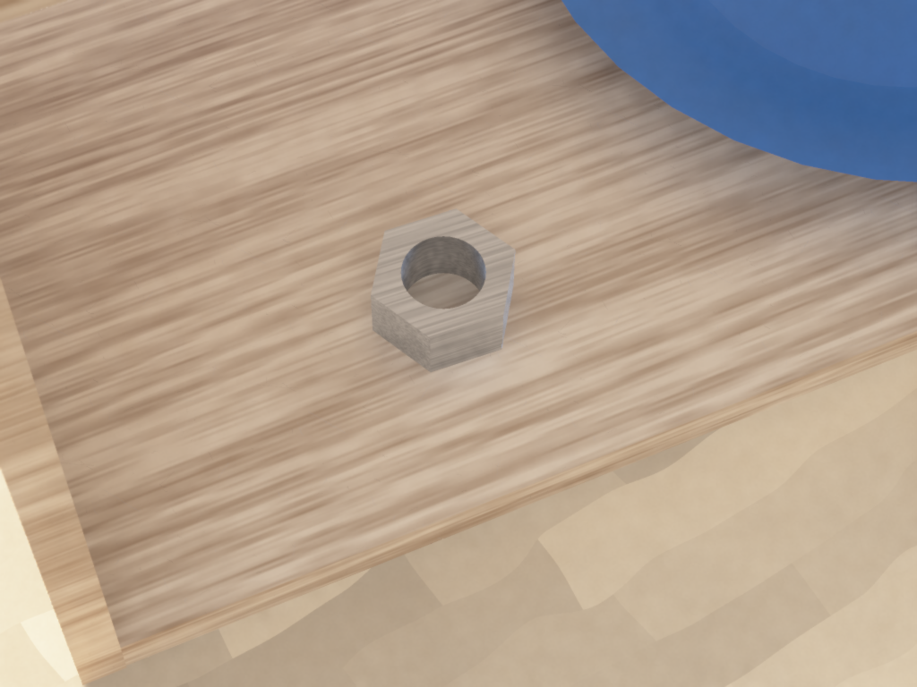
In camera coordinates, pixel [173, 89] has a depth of 59 cm.
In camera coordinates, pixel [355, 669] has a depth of 52 cm.
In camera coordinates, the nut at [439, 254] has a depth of 55 cm.
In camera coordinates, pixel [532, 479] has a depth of 53 cm.
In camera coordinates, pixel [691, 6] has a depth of 60 cm.
